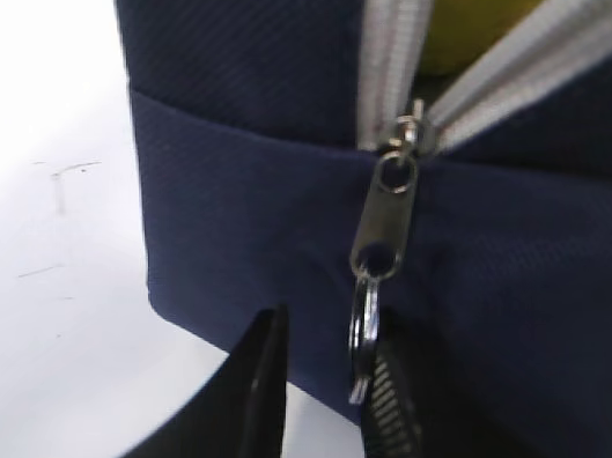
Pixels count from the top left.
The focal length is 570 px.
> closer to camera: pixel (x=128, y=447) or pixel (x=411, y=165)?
pixel (x=411, y=165)
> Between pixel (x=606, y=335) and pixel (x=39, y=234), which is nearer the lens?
pixel (x=606, y=335)
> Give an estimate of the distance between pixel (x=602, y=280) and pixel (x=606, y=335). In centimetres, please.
1.3
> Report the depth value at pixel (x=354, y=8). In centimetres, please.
7.1
